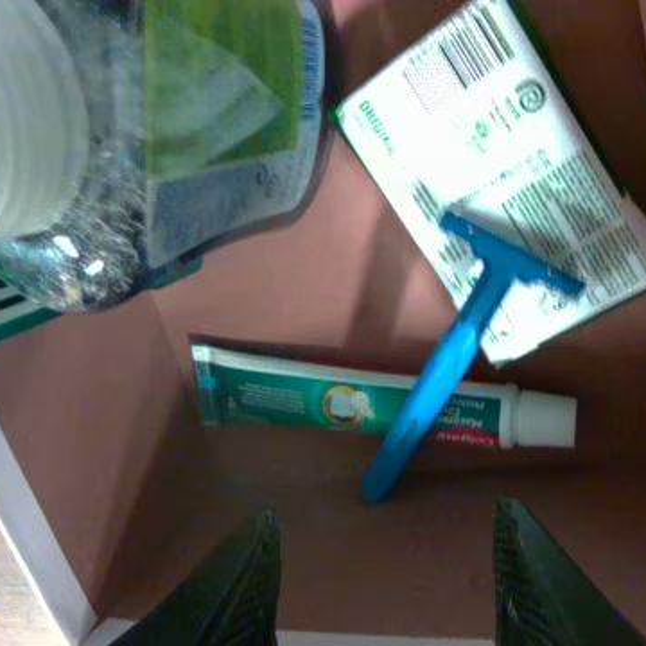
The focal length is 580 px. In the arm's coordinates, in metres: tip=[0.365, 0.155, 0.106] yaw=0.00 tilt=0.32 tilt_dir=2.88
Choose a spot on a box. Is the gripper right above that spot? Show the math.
Box: pixel (119, 485)
Going straight down, the gripper lands at: (457, 353)
Error right in the image ≈ -0.114 m
Error up in the image ≈ -0.058 m
Image right, in the arm's axes = (cos(yaw), sin(yaw)) = (cos(0.00), sin(0.00)) = (1.000, 0.000)
Image up, in the arm's axes = (-sin(yaw), cos(yaw)) = (0.000, 1.000)
Move = error right * image right + error up * image up = -0.114 * (1.000, 0.000) + (-0.058) * (0.000, 1.000) = (-0.114, -0.058) m
Goal = tip + move = (0.365, 0.155) + (-0.114, -0.058) = (0.251, 0.097) m
Length of the move = sqrt((-0.114)^2 + (-0.058)^2) = 0.128 m
Lined up (within 0.02 m)? 0.128 >= 0.02, so no
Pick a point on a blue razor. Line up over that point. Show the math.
Blue razor: pixel (510, 262)
Going straight down, the gripper lands at: (457, 353)
Error right in the image ≈ 0.012 m
Error up in the image ≈ 0.027 m
Image right, in the arm's axes = (cos(yaw), sin(yaw)) = (cos(0.00), sin(0.00)) = (1.000, 0.000)
Image up, in the arm's axes = (-sin(yaw), cos(yaw)) = (0.000, 1.000)
Move = error right * image right + error up * image up = 0.012 * (1.000, 0.000) + 0.027 * (0.000, 1.000) = (0.012, 0.027) m
Goal = tip + move = (0.365, 0.155) + (0.012, 0.027) = (0.377, 0.182) m
Length of the move = sqrt(0.012^2 + 0.027^2) = 0.030 m
Lined up before the move (within 0.02 m)? 0.030 >= 0.02, so no
